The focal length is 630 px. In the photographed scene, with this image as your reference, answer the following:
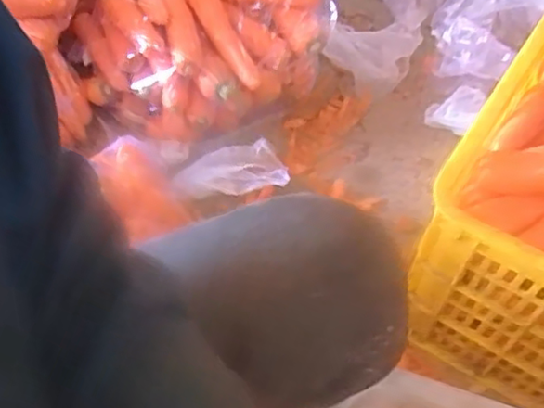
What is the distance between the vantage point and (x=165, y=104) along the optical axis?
1015 mm

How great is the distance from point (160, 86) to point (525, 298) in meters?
0.60

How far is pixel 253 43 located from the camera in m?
1.02

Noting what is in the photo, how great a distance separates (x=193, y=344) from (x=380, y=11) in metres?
1.10

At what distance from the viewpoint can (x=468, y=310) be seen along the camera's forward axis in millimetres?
775

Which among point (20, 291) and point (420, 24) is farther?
point (420, 24)

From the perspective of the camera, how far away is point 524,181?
76.5 centimetres

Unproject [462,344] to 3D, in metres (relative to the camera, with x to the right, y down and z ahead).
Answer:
(0.232, 0.178, 0.839)

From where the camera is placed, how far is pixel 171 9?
1024 millimetres

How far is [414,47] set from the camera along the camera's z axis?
1.23 metres

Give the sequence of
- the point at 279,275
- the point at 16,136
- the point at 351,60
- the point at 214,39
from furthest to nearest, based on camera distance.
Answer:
the point at 351,60
the point at 214,39
the point at 279,275
the point at 16,136

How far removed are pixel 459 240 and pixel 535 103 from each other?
0.28 m

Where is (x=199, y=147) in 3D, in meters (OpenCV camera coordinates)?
(-0.130, -0.097, 1.097)

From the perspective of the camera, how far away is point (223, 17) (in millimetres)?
1033

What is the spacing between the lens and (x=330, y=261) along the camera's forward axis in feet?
1.43

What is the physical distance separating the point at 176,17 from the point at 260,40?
5.47 inches

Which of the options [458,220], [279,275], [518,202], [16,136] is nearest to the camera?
[16,136]

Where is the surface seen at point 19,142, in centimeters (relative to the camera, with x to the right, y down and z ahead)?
(-10.8, -2.7, 25.7)

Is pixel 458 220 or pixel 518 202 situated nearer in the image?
pixel 458 220

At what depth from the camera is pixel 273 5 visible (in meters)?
1.02

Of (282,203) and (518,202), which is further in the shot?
(518,202)

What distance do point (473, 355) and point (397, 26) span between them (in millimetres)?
671

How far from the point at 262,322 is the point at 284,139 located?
0.71m
